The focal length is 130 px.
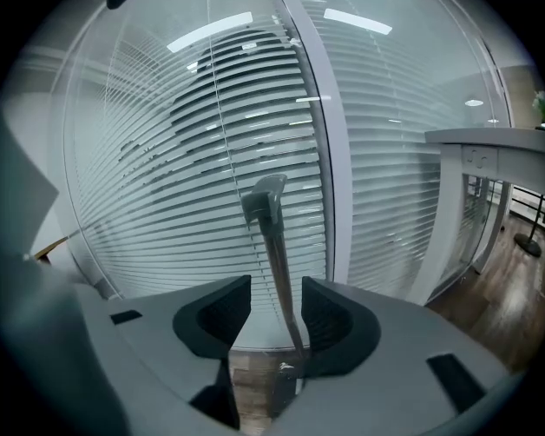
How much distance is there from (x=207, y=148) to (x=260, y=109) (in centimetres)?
11.1

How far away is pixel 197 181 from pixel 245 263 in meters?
0.197

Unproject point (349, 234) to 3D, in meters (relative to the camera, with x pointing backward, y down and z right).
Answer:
(-0.202, 0.029, 0.130)

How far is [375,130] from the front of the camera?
0.161m

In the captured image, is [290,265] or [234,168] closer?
[234,168]

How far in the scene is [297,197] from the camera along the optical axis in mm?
226

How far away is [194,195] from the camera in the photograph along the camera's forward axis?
9.05 inches

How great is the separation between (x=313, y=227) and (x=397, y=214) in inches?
7.84

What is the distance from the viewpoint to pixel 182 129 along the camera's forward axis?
0.187 meters

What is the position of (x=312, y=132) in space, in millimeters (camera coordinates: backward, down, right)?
(-184, -139, 65)

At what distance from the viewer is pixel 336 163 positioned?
16.8 centimetres

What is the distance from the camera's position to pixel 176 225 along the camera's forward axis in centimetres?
25.4

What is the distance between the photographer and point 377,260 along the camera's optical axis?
0.260 metres

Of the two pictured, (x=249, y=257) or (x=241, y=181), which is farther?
(x=249, y=257)

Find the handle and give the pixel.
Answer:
[272, 249]

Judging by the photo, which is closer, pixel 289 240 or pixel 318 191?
pixel 318 191

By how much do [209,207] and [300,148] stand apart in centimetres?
19.5

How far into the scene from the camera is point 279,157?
204 mm
